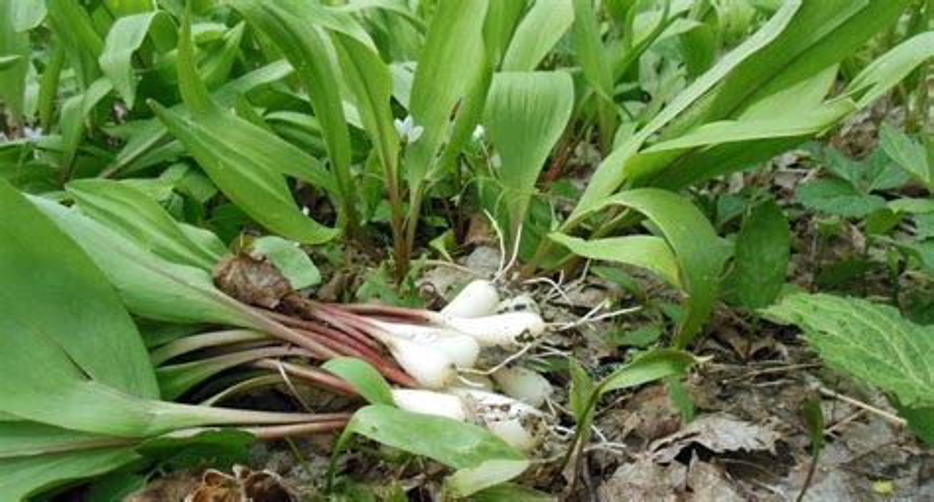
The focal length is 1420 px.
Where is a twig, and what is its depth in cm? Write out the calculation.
Location: (864, 406)
Opposite edges: (818, 388), (907, 424)
Size in pixels = sqrt((907 - 818)^2 + (424 - 388)^2) = 96 px
Actual size ≈ 5.2 cm
Distance = focal length * actual size / size in pixels = 1420 * 5.2 / 96 = 76.9 cm
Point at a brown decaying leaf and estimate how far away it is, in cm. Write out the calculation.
Location: (716, 438)
Opposite edges: (649, 447), (777, 432)
Size in pixels = sqrt((777 - 649)^2 + (447 - 432)^2) = 129 px
Actual size ≈ 7.0 cm
Distance = focal length * actual size / size in pixels = 1420 * 7.0 / 129 = 77.1 cm
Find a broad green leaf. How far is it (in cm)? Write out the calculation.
Location: (732, 136)
Opposite edges: (625, 168), (854, 107)
Size in pixels = sqrt((854 - 625)^2 + (168 - 107)^2) = 237 px
Actual size ≈ 12.8 cm
Distance = focal length * actual size / size in pixels = 1420 * 12.8 / 237 = 76.7 cm
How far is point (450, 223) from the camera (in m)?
0.997
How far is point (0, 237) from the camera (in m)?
0.704
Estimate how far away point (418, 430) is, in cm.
68.3
